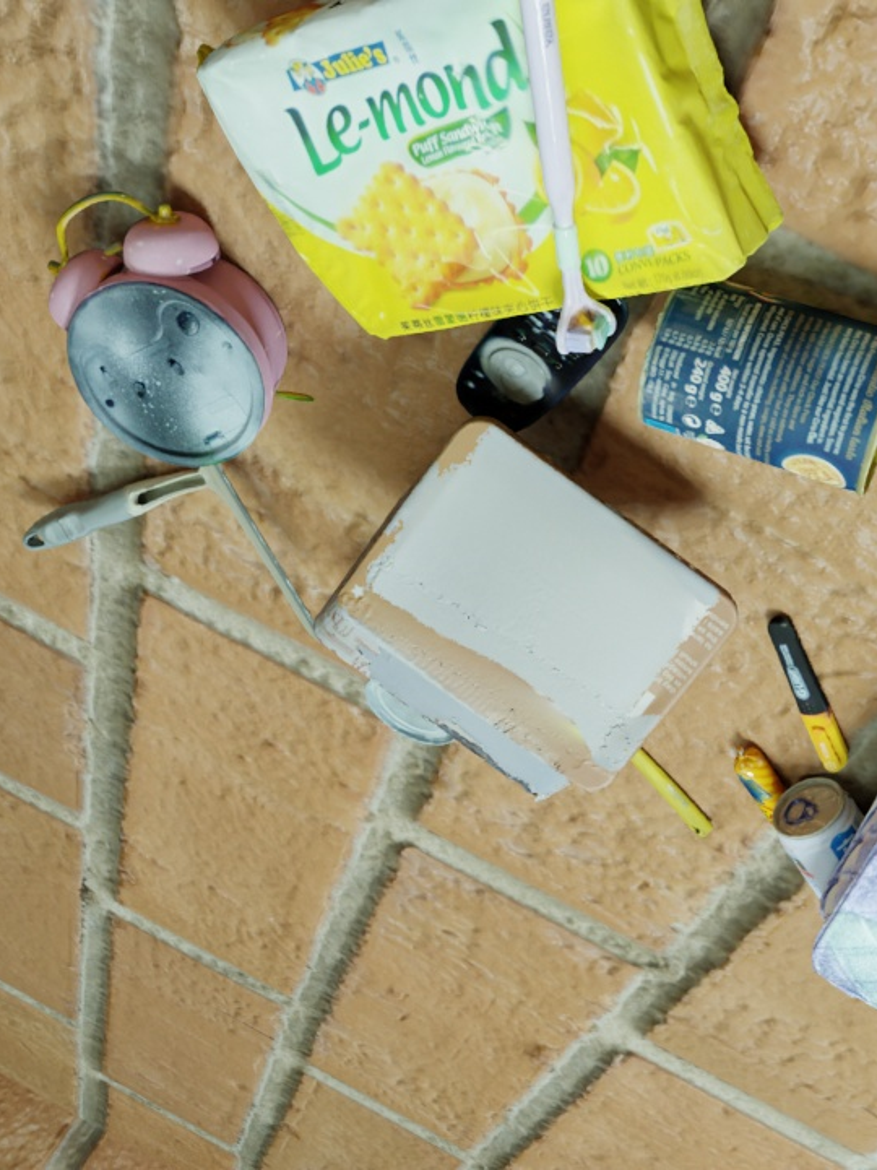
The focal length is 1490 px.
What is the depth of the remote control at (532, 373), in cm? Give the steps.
Edge pixels: (619, 298), (501, 423)
Real size parallel to the image plane ≈ 8.7 cm
Apparent size = sqrt((619 - 501)^2 + (423 - 298)^2) = 172 px
Distance from the camera = focal length * real size / apparent size = 1490 * 8.7 / 172 = 75.4 cm
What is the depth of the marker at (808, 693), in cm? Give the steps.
Edge pixels: (773, 615), (842, 771)
Real size parallel to the image plane ≈ 10.0 cm
Apparent size = sqrt((842 - 773)^2 + (771 - 615)^2) = 171 px
Distance from the camera = focal length * real size / apparent size = 1490 * 10.0 / 171 = 87.1 cm
